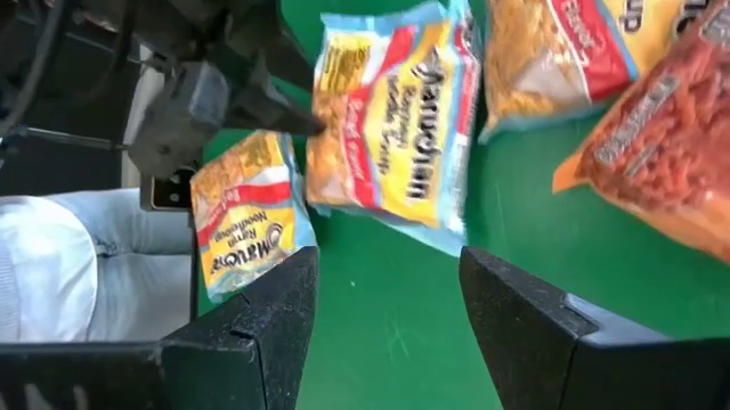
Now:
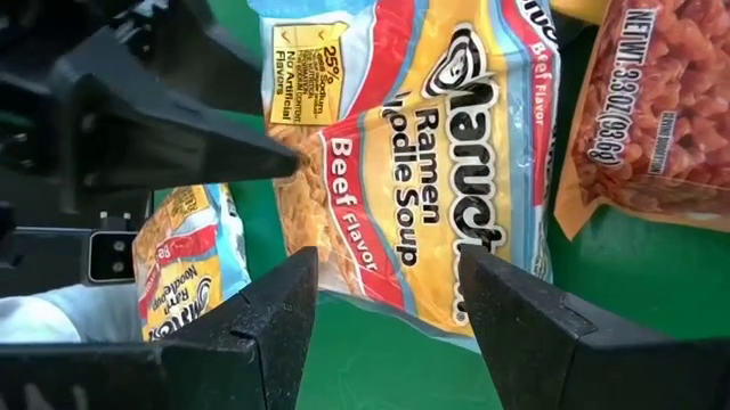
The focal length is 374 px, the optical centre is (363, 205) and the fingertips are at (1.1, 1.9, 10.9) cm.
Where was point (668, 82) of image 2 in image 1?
[661, 128]
